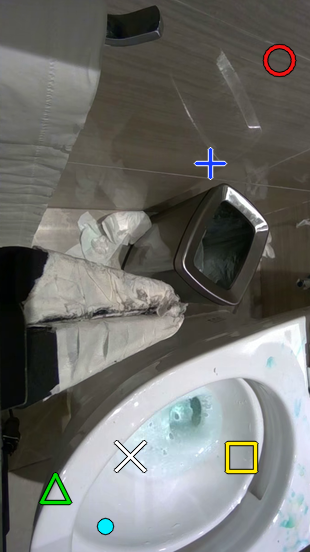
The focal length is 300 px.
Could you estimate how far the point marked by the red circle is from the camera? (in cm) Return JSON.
{"value_cm": 26.1}
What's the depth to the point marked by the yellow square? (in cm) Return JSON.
{"value_cm": 55.6}
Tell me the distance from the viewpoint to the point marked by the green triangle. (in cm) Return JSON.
{"value_cm": 32.3}
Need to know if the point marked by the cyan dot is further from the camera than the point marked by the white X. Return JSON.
{"value": false}
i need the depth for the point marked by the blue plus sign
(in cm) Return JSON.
{"value_cm": 51.0}
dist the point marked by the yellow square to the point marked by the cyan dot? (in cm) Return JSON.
{"value_cm": 26.9}
